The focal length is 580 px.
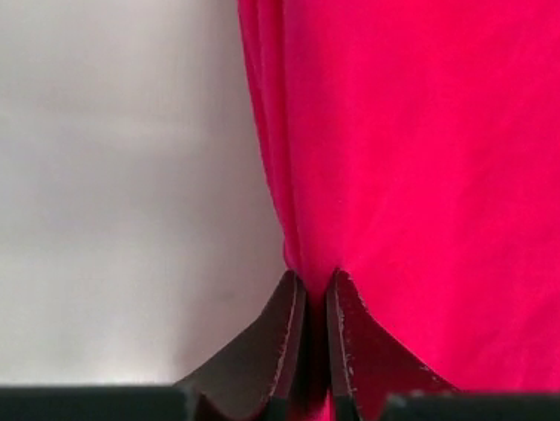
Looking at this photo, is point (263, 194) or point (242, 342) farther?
point (263, 194)

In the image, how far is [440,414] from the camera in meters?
0.032

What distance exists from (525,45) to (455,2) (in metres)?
0.026

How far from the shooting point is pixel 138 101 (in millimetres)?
170

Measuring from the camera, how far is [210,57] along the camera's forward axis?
172mm

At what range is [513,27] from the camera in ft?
0.536

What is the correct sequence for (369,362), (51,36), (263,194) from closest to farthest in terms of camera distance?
(369,362) < (51,36) < (263,194)

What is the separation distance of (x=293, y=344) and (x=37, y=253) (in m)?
0.107

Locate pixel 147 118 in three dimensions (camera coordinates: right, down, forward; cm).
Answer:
(-3.9, -2.7, 17.1)

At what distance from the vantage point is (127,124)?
0.171 m

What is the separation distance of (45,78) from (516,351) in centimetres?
16.5

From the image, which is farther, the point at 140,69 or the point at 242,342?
the point at 140,69

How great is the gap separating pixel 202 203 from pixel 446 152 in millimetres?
75

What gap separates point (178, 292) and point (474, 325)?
0.093 m

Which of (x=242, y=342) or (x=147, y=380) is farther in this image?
(x=147, y=380)

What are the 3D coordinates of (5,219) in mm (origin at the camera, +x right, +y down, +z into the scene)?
(-78, 3, 169)

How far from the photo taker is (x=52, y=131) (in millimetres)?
166

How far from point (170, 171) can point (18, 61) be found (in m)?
0.050

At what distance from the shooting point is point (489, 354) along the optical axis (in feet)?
0.591

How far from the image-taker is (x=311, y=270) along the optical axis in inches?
5.33

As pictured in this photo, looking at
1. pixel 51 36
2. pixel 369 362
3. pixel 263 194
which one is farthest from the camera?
pixel 263 194

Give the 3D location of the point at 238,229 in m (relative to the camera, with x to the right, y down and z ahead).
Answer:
(-0.014, 0.006, 0.185)

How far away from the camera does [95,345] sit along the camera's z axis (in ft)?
0.600
